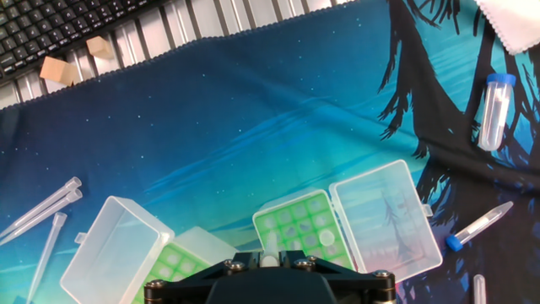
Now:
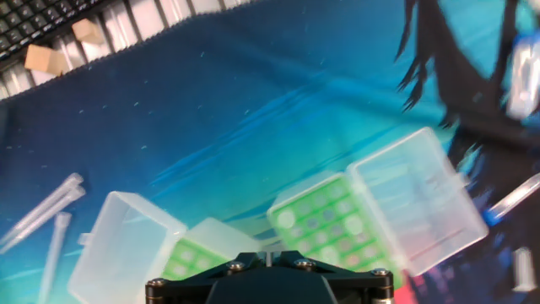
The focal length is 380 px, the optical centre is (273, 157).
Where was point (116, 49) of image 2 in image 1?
[125, 65]
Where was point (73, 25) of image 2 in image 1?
[87, 41]
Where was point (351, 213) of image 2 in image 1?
[326, 226]
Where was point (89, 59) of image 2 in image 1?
[100, 72]
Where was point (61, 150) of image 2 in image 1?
[64, 154]
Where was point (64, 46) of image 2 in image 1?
[77, 59]
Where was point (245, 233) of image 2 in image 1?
[227, 243]
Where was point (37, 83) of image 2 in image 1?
[49, 91]
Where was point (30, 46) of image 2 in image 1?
[46, 58]
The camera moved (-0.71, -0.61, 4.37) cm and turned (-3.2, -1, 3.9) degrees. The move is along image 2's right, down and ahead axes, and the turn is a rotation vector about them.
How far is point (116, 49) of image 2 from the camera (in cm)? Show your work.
Same point in image 1: (125, 65)
Lens distortion: small
Corrected for the turn = (125, 65) rotated by (3.2, 1, -3.9) degrees = (124, 53)
Parallax in x = 124 - 116 = 8 px, too small to triangulate
Depth ~ 51.5 cm
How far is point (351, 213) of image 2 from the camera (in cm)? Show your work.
Same point in image 1: (326, 226)
Lens distortion: small
Corrected for the turn = (326, 226) rotated by (3.2, 1, -3.9) degrees = (336, 200)
Parallax in x = 336 - 351 = -15 px
Pixels from centre = 336 - 273 = 63 px
Depth = (focal length * move right - pixels from centre * move ahead) / parallax = (380 * (-0.71) - 63 * 4.37) / (-15) = (-269.8 - 275.31) / (-15) = -545.11 / (-15) = 36.3 cm
